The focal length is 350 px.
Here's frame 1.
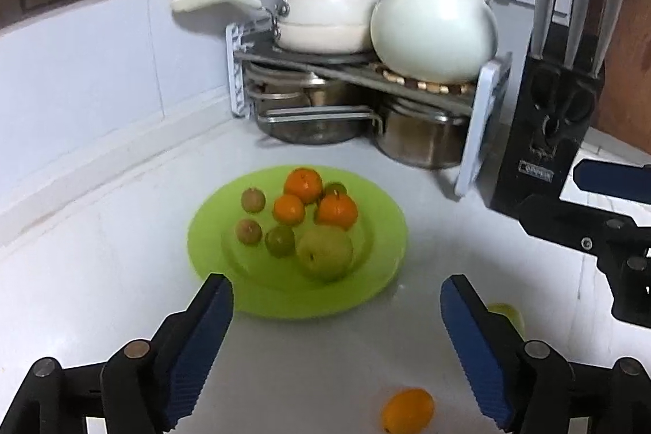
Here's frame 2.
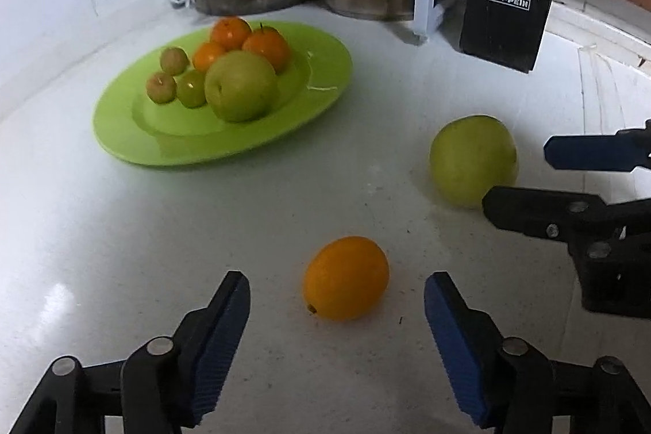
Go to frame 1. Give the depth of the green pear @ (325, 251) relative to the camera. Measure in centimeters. 28.9
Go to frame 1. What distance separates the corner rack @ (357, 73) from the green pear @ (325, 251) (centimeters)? 23.6
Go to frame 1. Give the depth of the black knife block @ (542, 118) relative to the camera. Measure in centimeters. 32.1
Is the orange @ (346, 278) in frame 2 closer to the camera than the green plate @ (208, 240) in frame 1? yes
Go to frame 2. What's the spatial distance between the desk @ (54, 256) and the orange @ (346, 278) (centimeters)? 18.5
